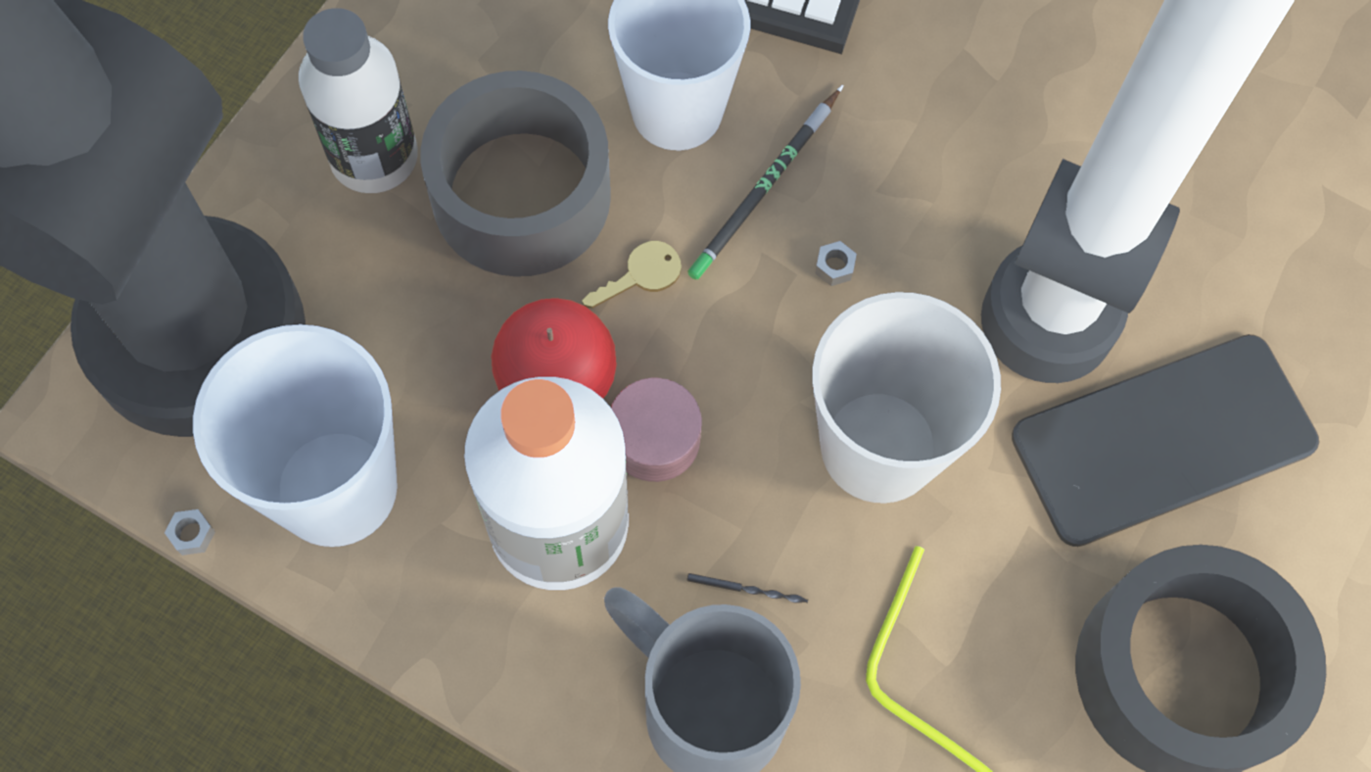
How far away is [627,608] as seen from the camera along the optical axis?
0.72 meters

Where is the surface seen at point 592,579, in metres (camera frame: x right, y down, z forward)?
(-0.045, 0.095, 0.802)

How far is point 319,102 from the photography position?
0.80 m

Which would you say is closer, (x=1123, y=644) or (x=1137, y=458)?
(x=1123, y=644)

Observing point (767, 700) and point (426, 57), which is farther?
point (426, 57)

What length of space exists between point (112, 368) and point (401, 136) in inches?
7.35

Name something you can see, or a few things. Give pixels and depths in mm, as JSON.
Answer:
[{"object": "nut", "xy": [840, 254], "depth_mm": 863}, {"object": "phone", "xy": [1163, 439], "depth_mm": 826}]

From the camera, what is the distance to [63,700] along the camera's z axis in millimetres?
1459

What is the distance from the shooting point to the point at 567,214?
0.82 m

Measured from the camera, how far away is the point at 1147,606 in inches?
31.63

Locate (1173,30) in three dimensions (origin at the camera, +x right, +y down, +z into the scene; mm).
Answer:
(179, -130, 599)

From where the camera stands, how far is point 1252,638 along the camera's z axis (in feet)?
2.60

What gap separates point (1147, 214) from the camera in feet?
2.30

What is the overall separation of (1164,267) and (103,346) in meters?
0.55

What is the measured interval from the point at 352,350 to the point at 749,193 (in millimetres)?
248

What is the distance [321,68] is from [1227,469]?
19.25 inches

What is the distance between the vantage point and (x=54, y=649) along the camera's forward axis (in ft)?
4.84

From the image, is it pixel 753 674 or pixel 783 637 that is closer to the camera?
pixel 783 637
